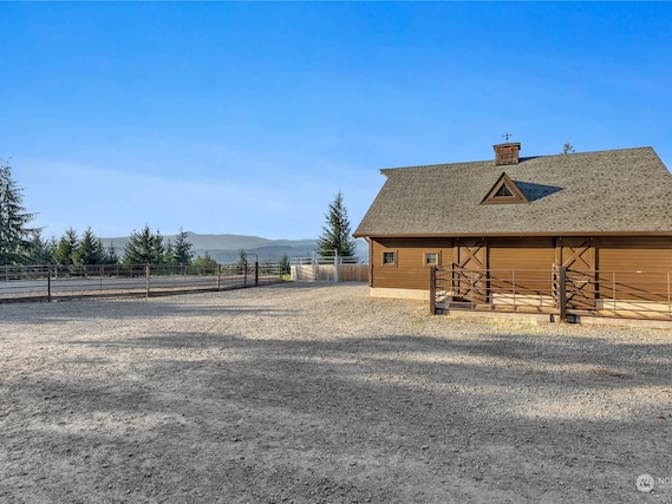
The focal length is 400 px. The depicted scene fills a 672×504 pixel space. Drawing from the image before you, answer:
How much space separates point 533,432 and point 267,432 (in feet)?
9.72

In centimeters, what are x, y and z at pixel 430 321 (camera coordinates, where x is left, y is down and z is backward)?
(-282, 207, -1184)

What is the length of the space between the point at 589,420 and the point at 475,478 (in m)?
2.21

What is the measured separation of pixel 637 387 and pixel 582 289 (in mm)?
8528

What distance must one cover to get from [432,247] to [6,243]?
33.0m

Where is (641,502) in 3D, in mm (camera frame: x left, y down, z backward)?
(-2475, 2025, -3176)

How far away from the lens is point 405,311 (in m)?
13.9

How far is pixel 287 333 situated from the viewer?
33.2ft

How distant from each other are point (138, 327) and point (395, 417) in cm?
858

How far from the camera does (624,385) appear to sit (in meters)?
6.09

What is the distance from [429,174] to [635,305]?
413 inches

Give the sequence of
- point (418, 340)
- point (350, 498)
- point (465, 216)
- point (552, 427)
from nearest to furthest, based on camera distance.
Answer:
point (350, 498) → point (552, 427) → point (418, 340) → point (465, 216)

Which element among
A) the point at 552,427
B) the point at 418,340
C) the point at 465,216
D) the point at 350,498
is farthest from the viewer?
the point at 465,216

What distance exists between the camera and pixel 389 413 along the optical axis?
196 inches

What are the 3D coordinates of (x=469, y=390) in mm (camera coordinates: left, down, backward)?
(-1982, 2048, -5887)

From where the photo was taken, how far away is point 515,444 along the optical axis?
4.15 metres

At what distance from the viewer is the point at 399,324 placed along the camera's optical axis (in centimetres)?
1148

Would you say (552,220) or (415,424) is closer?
(415,424)

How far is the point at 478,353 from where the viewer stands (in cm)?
811

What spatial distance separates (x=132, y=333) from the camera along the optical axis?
1014 cm

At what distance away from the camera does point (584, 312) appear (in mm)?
12195

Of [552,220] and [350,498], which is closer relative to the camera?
[350,498]

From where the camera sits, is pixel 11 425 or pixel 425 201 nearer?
pixel 11 425
